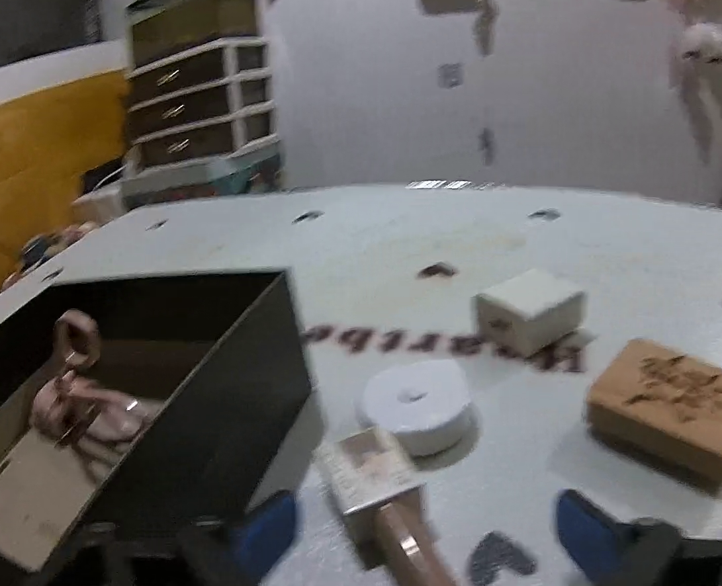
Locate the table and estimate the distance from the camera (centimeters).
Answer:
(619, 260), 36.2 centimeters

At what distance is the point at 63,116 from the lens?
3.909 ft

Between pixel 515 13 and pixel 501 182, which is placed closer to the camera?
pixel 515 13

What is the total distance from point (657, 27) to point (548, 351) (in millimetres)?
1001

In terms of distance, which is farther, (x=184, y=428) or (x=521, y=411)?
(x=521, y=411)

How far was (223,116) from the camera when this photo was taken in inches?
43.22

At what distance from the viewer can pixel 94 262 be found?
0.568 m

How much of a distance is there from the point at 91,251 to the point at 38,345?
389 mm

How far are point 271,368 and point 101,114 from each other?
4.879ft

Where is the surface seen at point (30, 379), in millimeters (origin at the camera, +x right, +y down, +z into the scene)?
(-227, 47, 276)

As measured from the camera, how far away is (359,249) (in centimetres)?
44.5

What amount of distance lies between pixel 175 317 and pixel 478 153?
1.005 metres

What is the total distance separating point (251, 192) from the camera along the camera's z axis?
1221 mm

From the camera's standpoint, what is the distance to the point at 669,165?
3.108 feet

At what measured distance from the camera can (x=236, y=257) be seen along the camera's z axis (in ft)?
1.553

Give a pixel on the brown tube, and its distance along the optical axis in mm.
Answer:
(414,551), 143 mm

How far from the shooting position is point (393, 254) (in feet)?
1.387

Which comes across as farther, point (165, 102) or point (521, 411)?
point (165, 102)

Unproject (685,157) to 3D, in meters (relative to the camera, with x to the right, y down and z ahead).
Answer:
(0.721, -0.345, 0.924)
